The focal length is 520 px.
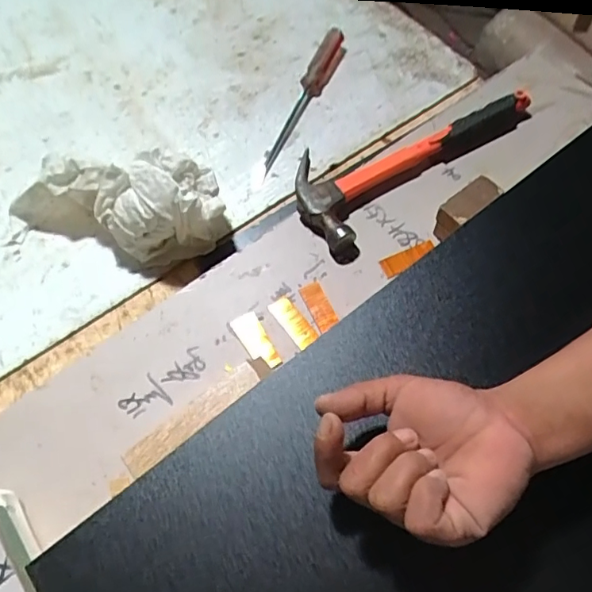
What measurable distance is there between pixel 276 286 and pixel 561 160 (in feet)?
0.884

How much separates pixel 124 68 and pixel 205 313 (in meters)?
0.343

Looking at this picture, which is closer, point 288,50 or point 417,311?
point 417,311

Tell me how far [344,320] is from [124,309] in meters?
0.204

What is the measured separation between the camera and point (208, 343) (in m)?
0.424

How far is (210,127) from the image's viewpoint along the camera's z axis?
1.862 feet

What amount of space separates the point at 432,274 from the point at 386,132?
214 millimetres

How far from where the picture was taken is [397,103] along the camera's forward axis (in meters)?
0.568

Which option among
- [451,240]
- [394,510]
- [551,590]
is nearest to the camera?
[394,510]

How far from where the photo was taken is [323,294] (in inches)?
17.42

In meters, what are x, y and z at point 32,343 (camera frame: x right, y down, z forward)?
(-0.228, 0.041, 0.447)

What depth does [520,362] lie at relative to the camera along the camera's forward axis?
0.385 metres

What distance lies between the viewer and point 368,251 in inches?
17.96

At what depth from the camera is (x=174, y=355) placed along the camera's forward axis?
417 mm

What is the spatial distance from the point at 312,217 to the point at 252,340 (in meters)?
0.121

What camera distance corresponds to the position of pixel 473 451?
0.279 meters

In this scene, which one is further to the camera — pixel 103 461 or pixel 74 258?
pixel 74 258

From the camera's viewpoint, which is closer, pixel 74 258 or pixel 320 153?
pixel 74 258

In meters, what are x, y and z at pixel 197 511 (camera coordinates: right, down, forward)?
(-0.064, 0.140, 0.335)

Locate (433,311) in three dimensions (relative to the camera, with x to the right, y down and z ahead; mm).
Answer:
(105, 12, 394)

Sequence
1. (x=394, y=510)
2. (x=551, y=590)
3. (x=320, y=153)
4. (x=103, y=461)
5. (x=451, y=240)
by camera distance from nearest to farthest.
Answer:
(x=394, y=510) < (x=551, y=590) < (x=103, y=461) < (x=451, y=240) < (x=320, y=153)

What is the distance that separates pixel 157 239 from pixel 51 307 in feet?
0.367

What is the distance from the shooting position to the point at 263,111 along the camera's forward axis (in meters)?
0.576
